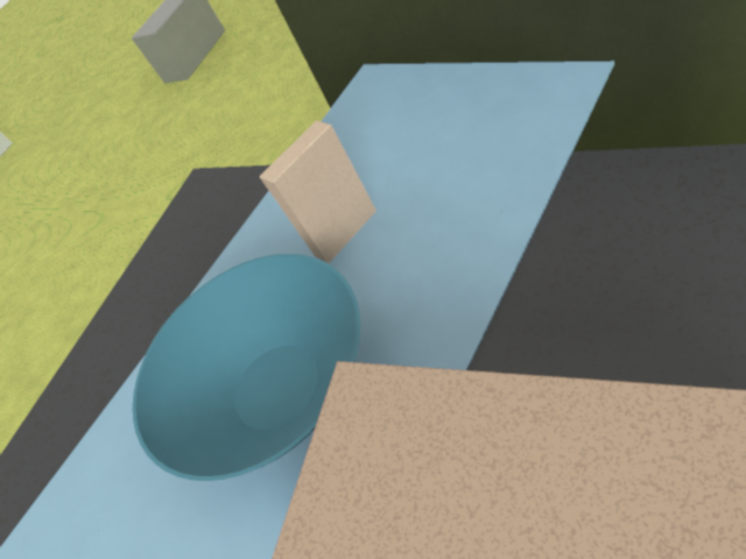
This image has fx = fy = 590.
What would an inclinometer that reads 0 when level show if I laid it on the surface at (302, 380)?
0°

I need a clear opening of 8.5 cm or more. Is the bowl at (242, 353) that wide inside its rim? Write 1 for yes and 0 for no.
1

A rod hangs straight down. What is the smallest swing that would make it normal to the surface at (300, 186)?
90°

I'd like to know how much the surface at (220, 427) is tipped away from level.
38°

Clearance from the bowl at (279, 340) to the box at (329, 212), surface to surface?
2.7 cm

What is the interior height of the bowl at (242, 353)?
4.6 cm

